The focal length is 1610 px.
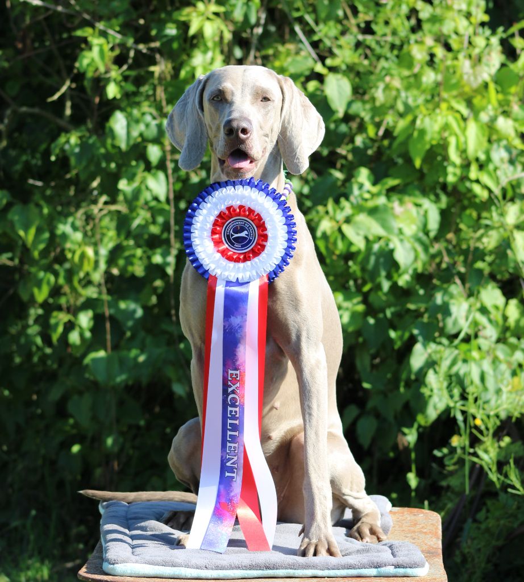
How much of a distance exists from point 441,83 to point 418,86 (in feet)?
0.47

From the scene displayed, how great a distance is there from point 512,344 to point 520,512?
2.48 feet

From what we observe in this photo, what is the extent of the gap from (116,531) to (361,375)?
9.53ft

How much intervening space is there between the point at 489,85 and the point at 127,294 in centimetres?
211

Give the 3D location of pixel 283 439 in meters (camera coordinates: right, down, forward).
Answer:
(0.07, 0.50, 5.43)

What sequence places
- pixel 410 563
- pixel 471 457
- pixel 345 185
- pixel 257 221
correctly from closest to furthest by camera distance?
pixel 410 563 < pixel 257 221 < pixel 471 457 < pixel 345 185

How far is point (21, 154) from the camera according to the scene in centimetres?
904

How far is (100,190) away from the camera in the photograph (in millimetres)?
8242

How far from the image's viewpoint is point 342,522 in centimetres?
541

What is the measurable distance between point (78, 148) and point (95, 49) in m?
0.58

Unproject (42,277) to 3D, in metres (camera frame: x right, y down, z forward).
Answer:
(-1.09, -0.07, 7.98)

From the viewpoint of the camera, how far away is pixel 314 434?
190 inches

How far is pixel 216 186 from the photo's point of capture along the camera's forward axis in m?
5.11

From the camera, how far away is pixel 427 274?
7.76m

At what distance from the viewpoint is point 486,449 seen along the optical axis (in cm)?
737

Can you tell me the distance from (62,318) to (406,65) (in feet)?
7.02

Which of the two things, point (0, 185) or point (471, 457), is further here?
point (0, 185)

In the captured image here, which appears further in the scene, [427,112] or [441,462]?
[441,462]

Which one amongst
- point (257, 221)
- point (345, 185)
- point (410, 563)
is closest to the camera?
point (410, 563)

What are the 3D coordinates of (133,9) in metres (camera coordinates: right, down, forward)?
(-0.66, -1.45, 8.31)

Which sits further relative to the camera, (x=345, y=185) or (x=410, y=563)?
(x=345, y=185)

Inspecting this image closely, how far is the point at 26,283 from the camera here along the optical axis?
830cm

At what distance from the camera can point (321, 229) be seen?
7117mm
